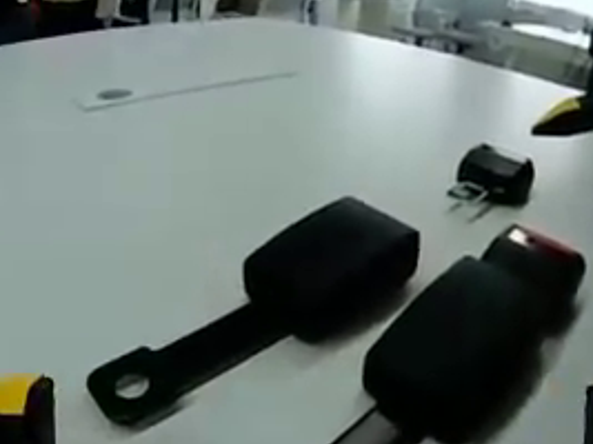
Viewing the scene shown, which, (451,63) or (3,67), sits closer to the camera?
(3,67)

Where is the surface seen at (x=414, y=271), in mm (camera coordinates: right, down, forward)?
(60, 26, 234)

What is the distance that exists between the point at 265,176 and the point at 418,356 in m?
0.205

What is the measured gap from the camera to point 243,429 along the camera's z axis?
0.160 m

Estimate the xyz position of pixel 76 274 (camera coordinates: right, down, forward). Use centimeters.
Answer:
(-11.5, 3.0, 22.6)

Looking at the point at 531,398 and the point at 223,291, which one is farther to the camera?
the point at 223,291

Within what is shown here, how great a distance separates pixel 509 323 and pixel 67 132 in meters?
0.386

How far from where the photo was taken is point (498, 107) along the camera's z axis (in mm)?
537

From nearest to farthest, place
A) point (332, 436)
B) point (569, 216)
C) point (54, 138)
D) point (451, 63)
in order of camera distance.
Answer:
point (332, 436)
point (569, 216)
point (54, 138)
point (451, 63)

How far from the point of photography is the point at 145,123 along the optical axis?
41.7 centimetres

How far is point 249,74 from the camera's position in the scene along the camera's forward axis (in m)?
0.589

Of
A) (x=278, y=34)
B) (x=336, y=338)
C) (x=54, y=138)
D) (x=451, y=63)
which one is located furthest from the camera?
(x=278, y=34)

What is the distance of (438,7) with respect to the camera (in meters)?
3.824

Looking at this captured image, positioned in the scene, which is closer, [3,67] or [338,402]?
[338,402]

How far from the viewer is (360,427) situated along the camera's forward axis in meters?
0.157

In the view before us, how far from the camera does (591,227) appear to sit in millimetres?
293

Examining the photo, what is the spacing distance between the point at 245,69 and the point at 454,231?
1.379 feet

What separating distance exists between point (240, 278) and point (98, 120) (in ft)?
0.883

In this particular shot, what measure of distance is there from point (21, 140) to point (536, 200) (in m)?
0.435

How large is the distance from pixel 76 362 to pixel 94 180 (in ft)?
0.561

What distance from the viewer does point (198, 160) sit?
1.158 feet

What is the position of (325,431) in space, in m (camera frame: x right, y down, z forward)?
(0.010, 0.078, 0.161)

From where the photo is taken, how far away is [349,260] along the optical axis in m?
0.207
